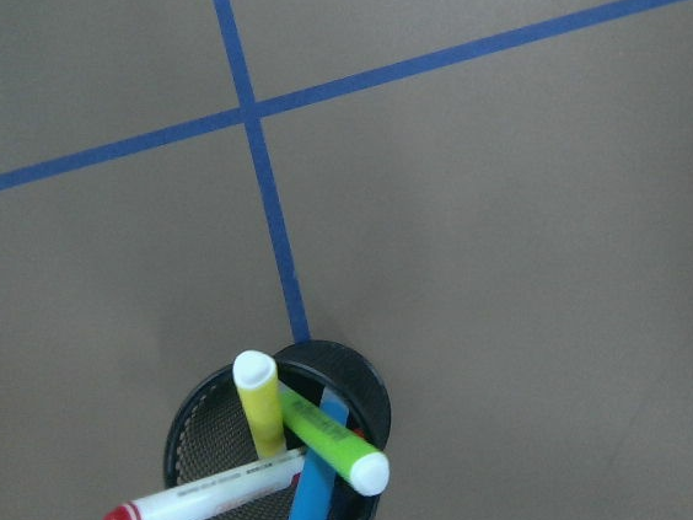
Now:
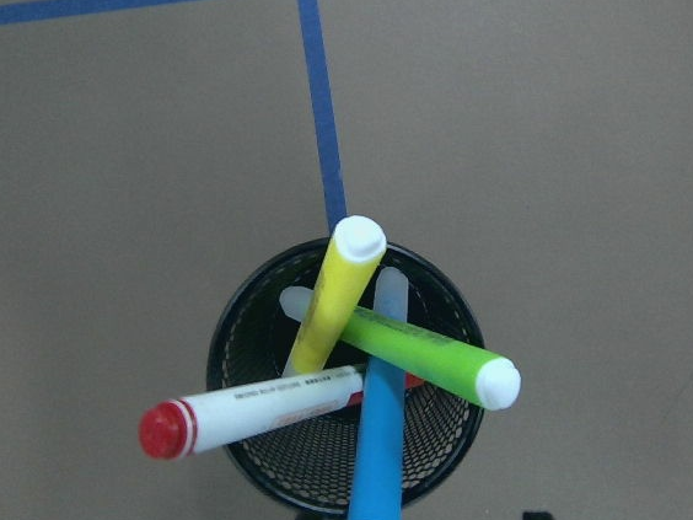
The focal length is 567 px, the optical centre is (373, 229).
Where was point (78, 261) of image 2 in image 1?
[91, 373]
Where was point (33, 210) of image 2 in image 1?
[54, 334]
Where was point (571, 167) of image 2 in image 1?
[499, 250]
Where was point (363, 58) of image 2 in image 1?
[305, 175]
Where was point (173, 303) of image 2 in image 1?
[169, 402]
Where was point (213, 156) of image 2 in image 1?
[189, 275]
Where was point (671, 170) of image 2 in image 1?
[593, 242]
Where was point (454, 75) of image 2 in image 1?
[384, 180]
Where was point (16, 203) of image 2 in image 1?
[41, 330]
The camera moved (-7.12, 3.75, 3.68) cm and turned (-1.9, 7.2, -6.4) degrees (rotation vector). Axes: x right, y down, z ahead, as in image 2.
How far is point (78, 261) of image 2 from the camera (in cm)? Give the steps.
Same point in image 1: (91, 373)
Lens distortion: small
Without the rotation = (91, 373) rotated by (1.9, -7.2, 6.4) degrees = (-16, 325)
Parallax in x = -16 - 78 = -94 px
Pixels from centre = -16 - 373 = -389 px
Depth = (focal length × move right - pixels from centre × move ahead) / parallax = (567 × (-7.12) - (-389) × 3.68) / (-94) = (-4037.04 - (-1431.52)) / (-94) = -2605.52 / (-94) = 27.7 cm
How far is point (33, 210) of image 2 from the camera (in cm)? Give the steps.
Same point in image 1: (54, 334)
Lens distortion: small
Without the rotation = (54, 334) rotated by (1.9, -7.2, 6.4) degrees = (-55, 280)
Parallax in x = -55 - 33 = -88 px
Pixels from centre = -55 - 373 = -428 px
Depth = (focal length × move right - pixels from centre × move ahead) / parallax = (567 × (-7.12) - (-428) × 3.68) / (-88) = (-4037.04 - (-1575.04)) / (-88) = -2462 / (-88) = 28.0 cm
